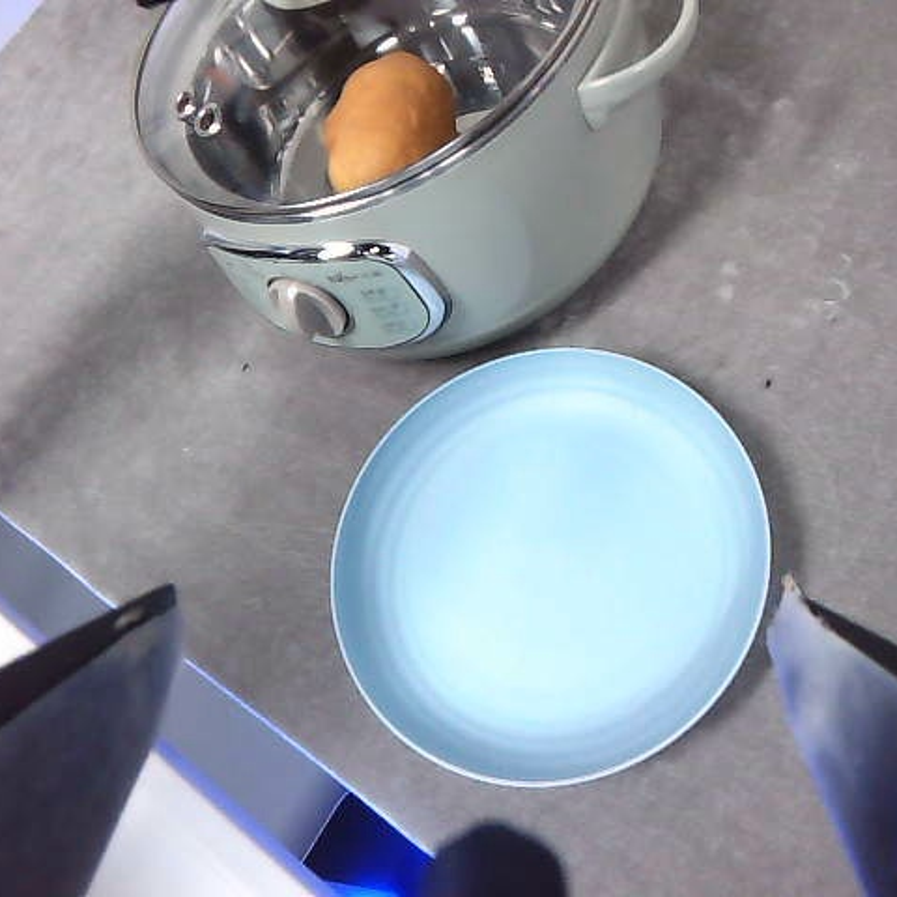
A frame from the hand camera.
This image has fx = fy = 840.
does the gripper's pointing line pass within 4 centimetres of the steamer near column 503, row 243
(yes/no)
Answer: yes
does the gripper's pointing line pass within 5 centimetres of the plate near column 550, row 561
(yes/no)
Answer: no
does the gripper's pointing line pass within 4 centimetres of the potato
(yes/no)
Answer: no
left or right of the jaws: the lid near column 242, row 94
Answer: left
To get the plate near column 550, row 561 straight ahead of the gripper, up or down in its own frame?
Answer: down
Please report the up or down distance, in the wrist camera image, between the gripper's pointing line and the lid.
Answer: up: 8.3 centimetres
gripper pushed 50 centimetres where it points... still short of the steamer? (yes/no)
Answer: no
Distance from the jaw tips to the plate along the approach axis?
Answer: roughly 23.0 centimetres
